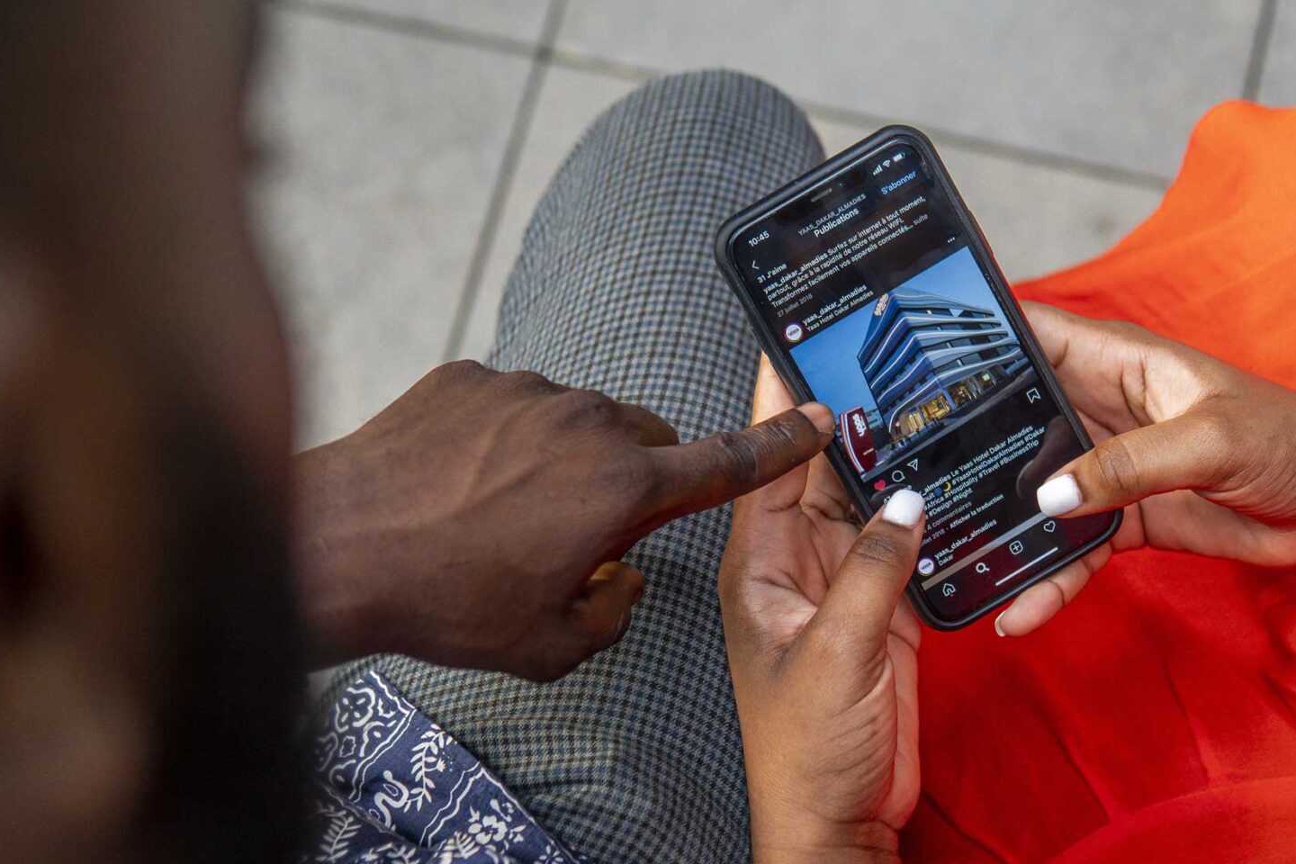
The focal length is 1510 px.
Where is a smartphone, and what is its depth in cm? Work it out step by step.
Pixel: (917, 365)
Endpoints: (813, 172), (1030, 583)
Size in the image = √((1030 - 813)² + (583 - 172)²) = 465 px
Actual size ≈ 14.0 cm
Depth = focal length · actual size / size in the image = 1510 · 14.0 / 465 = 45.5 cm
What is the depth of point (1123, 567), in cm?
48.4
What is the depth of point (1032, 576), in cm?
46.4
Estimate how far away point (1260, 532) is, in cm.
45.7
